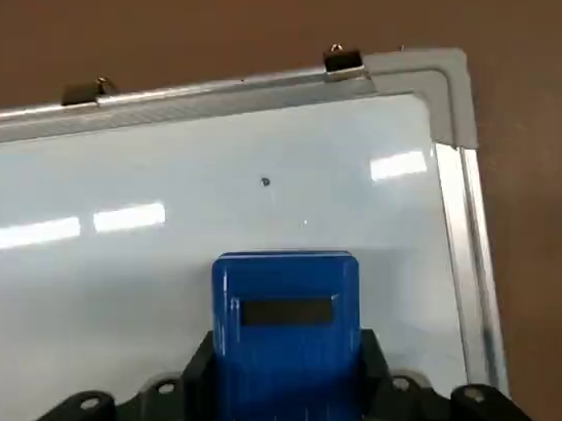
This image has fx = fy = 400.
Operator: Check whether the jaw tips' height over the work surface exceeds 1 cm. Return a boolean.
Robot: true
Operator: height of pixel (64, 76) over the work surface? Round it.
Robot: 0 cm
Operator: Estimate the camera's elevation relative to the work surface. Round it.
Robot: 19 cm
